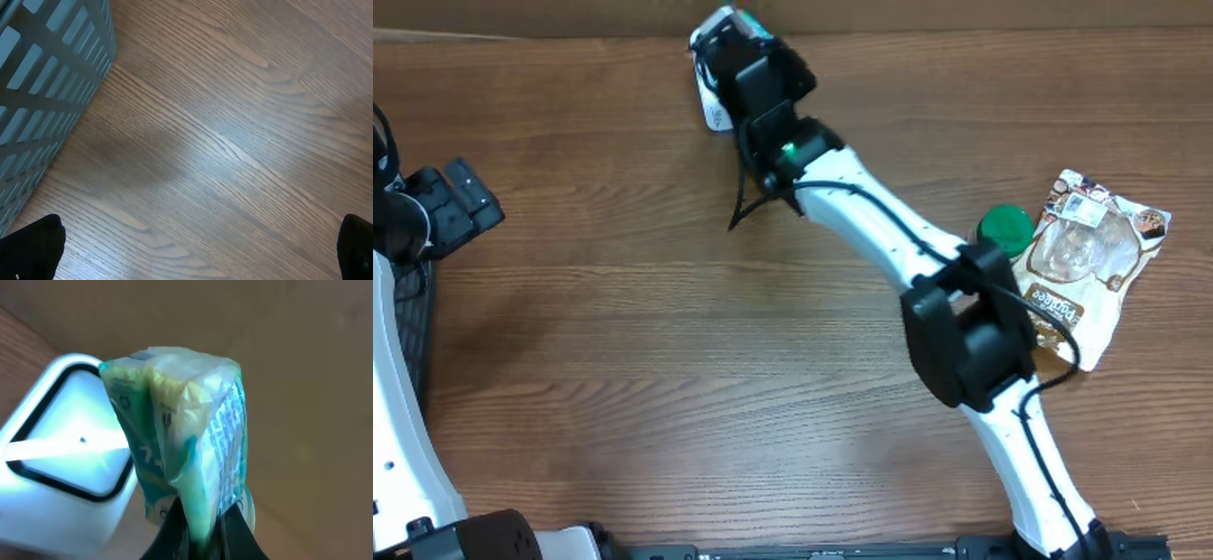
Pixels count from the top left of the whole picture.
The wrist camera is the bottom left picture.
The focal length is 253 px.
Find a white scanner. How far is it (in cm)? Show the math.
Position in the image: (52, 474)
Opposite edges: (4, 424), (122, 515)
Size in pixels = √((122 − 4)² + (515 − 424)²) = 149 px
Real size ≈ 9.1 cm
Distance = focal length × real size ÷ size in pixels = 253 × 9.1 ÷ 149 = 15.5 cm
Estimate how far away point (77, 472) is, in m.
0.16
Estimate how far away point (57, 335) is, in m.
0.27
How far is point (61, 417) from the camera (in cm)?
16.5
